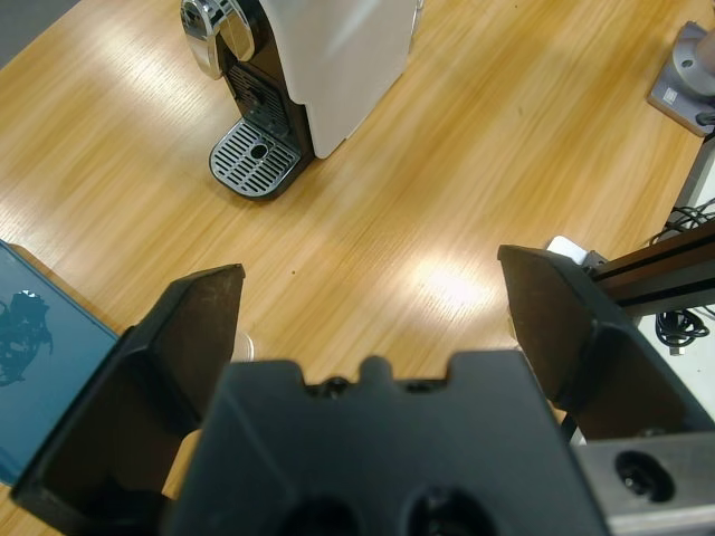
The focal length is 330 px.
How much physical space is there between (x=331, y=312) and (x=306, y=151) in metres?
0.179

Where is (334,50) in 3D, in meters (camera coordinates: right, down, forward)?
(-0.026, -0.200, 0.276)

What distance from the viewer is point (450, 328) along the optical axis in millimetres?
362

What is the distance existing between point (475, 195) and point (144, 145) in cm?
39.5

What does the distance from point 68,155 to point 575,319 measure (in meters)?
0.524

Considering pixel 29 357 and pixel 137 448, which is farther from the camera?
pixel 29 357

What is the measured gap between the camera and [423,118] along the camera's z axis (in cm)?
41.3

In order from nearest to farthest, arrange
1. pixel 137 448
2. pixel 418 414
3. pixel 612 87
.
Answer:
pixel 418 414
pixel 137 448
pixel 612 87

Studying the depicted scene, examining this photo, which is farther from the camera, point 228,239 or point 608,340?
point 228,239

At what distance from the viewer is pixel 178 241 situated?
1.201ft

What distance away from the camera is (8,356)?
33.0 centimetres

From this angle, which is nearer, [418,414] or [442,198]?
[418,414]

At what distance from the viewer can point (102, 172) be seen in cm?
37.7

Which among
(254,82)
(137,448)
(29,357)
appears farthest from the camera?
(29,357)

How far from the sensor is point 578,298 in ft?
0.260

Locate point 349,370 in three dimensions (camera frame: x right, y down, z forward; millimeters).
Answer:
(-17, 85, 348)

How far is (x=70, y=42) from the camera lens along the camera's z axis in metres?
0.410

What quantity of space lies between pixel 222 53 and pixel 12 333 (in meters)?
0.354

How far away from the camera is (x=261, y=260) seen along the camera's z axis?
1.204ft

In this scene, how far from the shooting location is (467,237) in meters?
0.384

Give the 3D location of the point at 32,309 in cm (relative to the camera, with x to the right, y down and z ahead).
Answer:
(-34.9, 2.1, 34.0)

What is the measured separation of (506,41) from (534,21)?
0.195ft

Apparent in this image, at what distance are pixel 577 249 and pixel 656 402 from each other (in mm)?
378
